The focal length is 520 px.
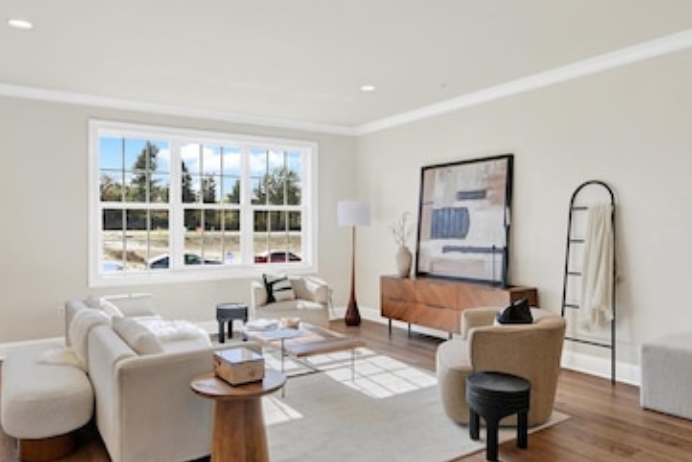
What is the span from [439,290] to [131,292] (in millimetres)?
3472

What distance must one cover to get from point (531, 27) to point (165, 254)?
4.60m

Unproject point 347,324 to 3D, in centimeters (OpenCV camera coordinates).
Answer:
(2, 126, 689)

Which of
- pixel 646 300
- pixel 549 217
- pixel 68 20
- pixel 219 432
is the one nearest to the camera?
pixel 219 432

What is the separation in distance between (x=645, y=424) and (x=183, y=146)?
17.9 ft

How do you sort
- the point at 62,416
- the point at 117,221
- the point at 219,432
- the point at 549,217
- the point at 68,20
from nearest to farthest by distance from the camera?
the point at 219,432, the point at 62,416, the point at 68,20, the point at 549,217, the point at 117,221

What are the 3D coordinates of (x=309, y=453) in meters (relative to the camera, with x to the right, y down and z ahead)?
(-0.21, 1.31, 3.00)

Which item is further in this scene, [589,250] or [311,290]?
[311,290]

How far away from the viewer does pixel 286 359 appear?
16.3ft

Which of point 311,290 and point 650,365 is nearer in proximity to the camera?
point 650,365

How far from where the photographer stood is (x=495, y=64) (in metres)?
4.66

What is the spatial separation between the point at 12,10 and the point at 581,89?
450 centimetres

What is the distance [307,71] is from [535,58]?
2008 millimetres

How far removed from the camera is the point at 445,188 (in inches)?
238

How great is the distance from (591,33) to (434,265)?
118 inches

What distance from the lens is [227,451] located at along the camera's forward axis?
2421 millimetres

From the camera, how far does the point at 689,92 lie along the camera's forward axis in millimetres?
3976

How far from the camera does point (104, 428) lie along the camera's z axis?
115 inches

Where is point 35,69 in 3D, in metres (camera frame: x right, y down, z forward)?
(-2.80, -1.45, 4.68)

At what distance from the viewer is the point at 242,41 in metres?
3.99

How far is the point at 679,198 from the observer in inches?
159

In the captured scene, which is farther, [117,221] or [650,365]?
[117,221]

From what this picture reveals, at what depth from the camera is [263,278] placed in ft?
19.7
